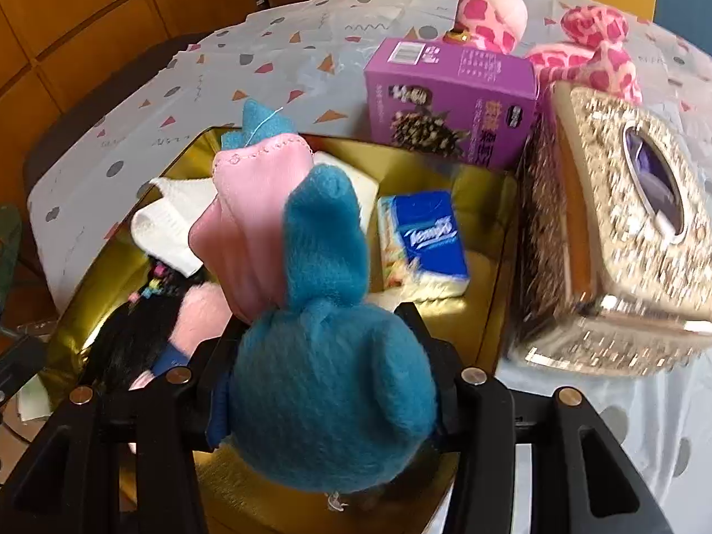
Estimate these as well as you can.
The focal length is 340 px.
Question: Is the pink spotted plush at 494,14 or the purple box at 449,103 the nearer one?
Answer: The purple box

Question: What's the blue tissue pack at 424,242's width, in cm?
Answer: 5.3 cm

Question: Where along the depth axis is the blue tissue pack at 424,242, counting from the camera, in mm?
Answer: 210 mm

